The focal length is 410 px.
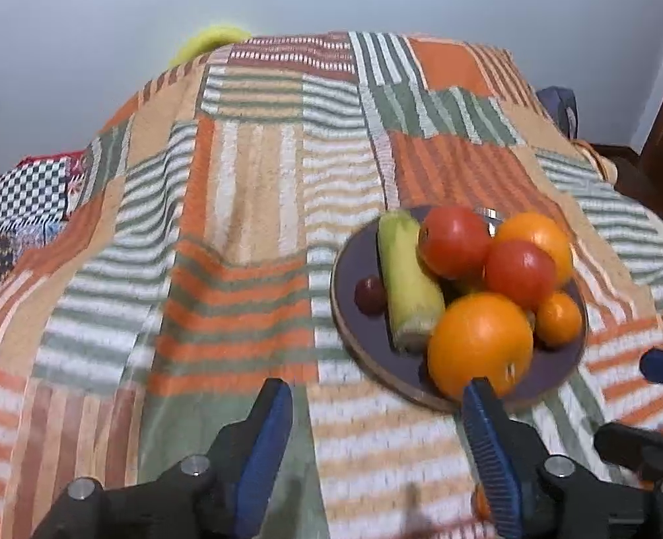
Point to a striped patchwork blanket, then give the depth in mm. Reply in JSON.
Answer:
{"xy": [247, 228], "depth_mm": 351}

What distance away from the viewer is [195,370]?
25.0 centimetres

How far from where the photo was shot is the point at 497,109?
53.1 centimetres

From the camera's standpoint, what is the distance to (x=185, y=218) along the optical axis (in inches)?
11.70

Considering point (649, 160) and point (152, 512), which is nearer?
point (152, 512)

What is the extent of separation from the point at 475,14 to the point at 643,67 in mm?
1095

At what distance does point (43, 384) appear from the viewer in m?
0.215

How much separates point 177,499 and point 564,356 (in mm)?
265

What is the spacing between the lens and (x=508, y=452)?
3.09 inches

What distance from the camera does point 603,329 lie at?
0.864ft

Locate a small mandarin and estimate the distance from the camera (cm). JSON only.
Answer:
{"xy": [558, 319], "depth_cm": 24.3}

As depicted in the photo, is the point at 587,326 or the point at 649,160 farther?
the point at 649,160

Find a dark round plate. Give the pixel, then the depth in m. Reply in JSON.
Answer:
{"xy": [560, 367], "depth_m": 0.239}

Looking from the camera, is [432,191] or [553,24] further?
[553,24]

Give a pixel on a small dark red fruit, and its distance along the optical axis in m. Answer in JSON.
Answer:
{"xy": [370, 294], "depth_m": 0.270}

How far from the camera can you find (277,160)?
41.0 centimetres

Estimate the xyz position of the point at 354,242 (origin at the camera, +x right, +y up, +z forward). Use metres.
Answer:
(0.018, 0.021, 0.316)

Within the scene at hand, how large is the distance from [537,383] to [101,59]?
139.6 centimetres

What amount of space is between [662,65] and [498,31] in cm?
113.6

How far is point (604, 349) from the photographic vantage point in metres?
0.252

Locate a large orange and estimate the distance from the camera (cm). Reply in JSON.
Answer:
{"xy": [479, 345], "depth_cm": 20.0}

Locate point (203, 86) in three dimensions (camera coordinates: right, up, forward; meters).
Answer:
(-0.158, 0.217, 0.434)

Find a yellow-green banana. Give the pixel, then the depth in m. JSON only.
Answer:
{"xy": [409, 281], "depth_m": 0.263}
